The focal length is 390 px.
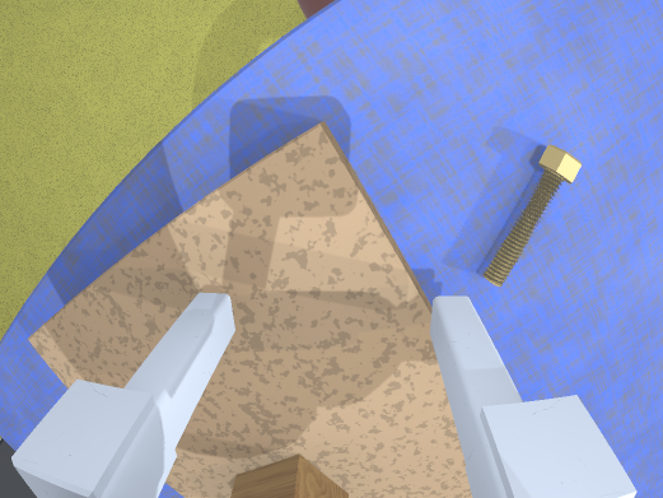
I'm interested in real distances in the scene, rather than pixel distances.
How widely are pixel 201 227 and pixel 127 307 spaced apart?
52 millimetres

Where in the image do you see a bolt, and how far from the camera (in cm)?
[513,246], 14.1 cm

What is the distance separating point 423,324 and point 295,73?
0.343ft

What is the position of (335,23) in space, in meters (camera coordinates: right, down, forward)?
(0.000, -0.082, 0.125)

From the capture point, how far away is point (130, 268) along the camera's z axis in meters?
0.136

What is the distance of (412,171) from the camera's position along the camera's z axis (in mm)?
143

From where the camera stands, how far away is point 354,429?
160mm

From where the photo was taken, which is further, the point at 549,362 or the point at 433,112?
the point at 549,362

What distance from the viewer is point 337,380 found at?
15.0 cm

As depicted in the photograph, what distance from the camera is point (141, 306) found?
5.59 inches

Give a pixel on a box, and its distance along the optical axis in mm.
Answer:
(293,347), 145 mm

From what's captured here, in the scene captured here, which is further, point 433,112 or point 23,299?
point 23,299

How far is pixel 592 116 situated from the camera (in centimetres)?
13.0

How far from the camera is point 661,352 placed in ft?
0.564

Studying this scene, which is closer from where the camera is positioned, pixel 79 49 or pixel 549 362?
pixel 549 362

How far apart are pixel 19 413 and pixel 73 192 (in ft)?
2.818

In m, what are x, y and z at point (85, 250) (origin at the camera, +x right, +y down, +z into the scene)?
(-0.120, 0.001, 0.163)

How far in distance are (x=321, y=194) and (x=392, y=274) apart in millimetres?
37

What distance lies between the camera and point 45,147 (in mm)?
845
